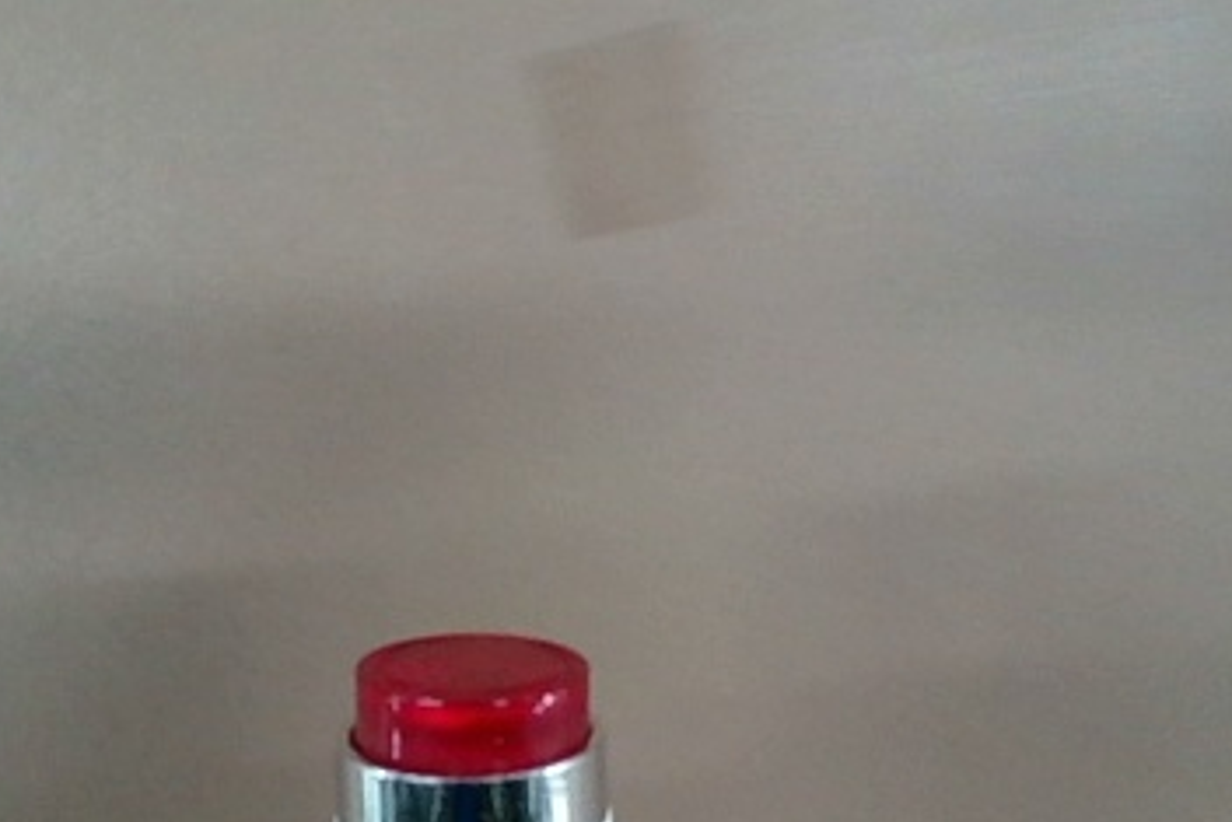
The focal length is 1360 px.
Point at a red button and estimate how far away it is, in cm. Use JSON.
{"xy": [470, 704], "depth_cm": 13.2}
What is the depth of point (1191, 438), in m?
0.226
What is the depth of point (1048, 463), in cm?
22.8
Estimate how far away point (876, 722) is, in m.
0.241
